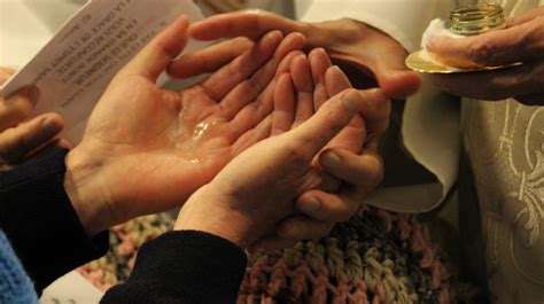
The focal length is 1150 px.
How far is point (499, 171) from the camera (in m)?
1.185
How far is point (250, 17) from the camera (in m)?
1.201
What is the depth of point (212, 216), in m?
1.079
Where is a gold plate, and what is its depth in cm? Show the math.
Location: (437, 68)
Edge pixels: (405, 62), (522, 63)
Size in pixels = sqrt((522 - 405)^2 + (63 - 62)^2) = 117 px
True size: about 10.5 cm
Distance from the camera = focal length * true size / size in pixels = 1150 * 10.5 / 117 = 103.2 cm
